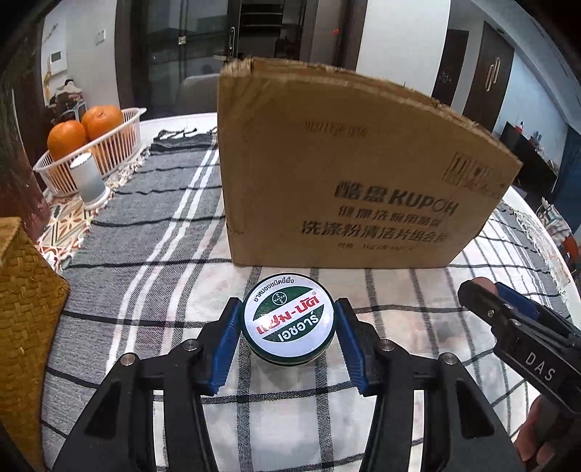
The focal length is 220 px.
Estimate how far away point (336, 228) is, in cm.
15.4
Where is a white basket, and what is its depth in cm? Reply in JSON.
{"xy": [120, 142], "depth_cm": 26.8}
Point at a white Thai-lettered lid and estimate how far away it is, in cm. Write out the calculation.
Pixel: (289, 320)
Endpoints: (240, 320), (334, 318)
Size in the image = sqrt((334 - 240)**2 + (320 - 318)**2) = 94 px
True size ~ 4.5 cm
Distance = focal length * true size / size in the image = 220 * 4.5 / 94 = 10.5 cm
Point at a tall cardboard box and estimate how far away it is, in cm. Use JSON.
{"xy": [345, 174], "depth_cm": 11.9}
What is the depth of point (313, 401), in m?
0.122
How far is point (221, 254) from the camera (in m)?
0.196
